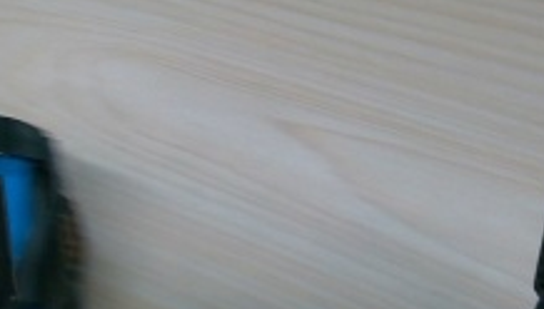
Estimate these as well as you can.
How far does the camera sit from pixel (323, 178)? I need it in cm.
17.4
Could you estimate how far pixel (210, 267) is from the camera? I need it in cm.
15.7
Checking: how far is pixel (323, 250) from my camera right now? I need it in cm.
16.2
Distance from pixel (210, 267) to pixel (380, 73)? I need it in cm.
9.2
Check: pixel (345, 195) nearer than 40 centimetres to camera? Write 1 for yes and 0 for no.
1
Between pixel (345, 195) and pixel (108, 23), how far is it? I need it in cm.
11.0
I want to know how far pixel (380, 73) is from the camera. I need it in cm.
19.6
What's the camera's distance to pixel (108, 23)? I need it in cm.
20.2
